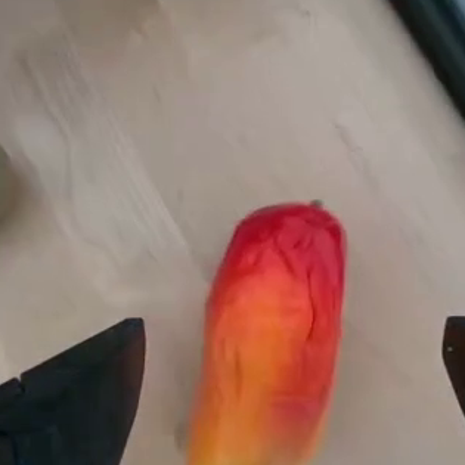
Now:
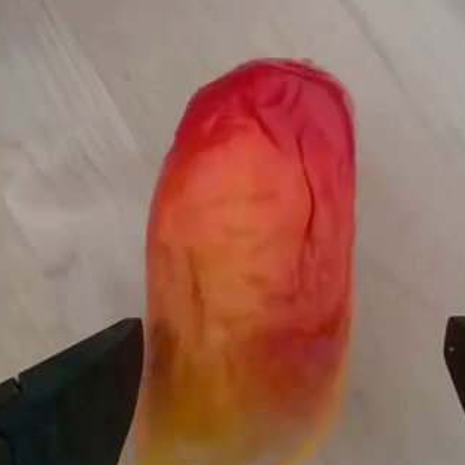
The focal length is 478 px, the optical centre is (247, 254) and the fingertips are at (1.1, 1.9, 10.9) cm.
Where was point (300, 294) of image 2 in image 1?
[301, 376]
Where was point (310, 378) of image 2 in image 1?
[303, 426]
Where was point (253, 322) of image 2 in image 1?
[271, 392]
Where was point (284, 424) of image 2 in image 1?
[284, 452]
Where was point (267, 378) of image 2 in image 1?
[277, 425]
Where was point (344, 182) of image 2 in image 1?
[336, 301]
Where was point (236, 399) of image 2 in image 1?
[257, 436]
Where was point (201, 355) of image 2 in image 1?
[238, 409]
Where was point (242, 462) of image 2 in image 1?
out of view
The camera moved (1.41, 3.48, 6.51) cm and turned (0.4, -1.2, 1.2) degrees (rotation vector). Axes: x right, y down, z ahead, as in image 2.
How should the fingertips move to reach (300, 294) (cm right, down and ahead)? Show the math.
Match in image 1: (301, 376)
Lens distortion: small
Without the rotation = (301, 376) rotated by (-0.4, 1.2, -1.2) degrees = (314, 379)
Shift in y = 379 − 294 = 85 px
Pixels from centre = 379 − 254 = 125 px
Depth = (focal length × move down − pixels from centre × move ahead) ÷ shift = (478 × 3.48 − 125 × 6.51) ÷ 85 = (1663.44 − 813.75) ÷ 85 = 849.69 ÷ 85 = 10.0 cm
Right of the camera = (x − centre x) × depth ÷ focal length = (300 − 247) × 10.0 ÷ 478 = 1.1 cm
Down from the camera = (y − centre y) × depth ÷ focal length = (294 − 254) × 10.0 ÷ 478 = 0.8 cm
Offset = (right, down, depth) − fingertips = (1.1, 0.8, 10.0) − (1.1, 1.9, 10.9) = (0.0, -1.1, -0.9) cm
Between the fingers? maybe
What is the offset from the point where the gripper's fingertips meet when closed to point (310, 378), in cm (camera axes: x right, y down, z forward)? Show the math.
Match in image 1: (303, 426)
Lens distortion: small
Without the rotation = (303, 426) rotated by (-0.4, 1.2, -1.2) degrees = (317, 429)
Shift in y = 429 − 378 = 51 px
Pixels from centre = 429 − 254 = 175 px
Depth = (focal length × move down − pixels from centre × move ahead) ÷ shift = (478 × 3.48 − 175 × 6.51) ÷ 51 = (1663.44 − 1139.25) ÷ 51 = 524.19 ÷ 51 = 10.3 cm
Right of the camera = (x − centre x) × depth ÷ focal length = (310 − 247) × 10.3 ÷ 478 = 1.4 cm
Down from the camera = (y − centre y) × depth ÷ focal length = (378 − 254) × 10.3 ÷ 478 = 2.7 cm
Offset = (right, down, depth) − fingertips = (1.4, 2.7, 10.3) − (1.1, 1.9, 10.9) = (0.3, 0.8, -0.6) cm
Between the fingers? yes
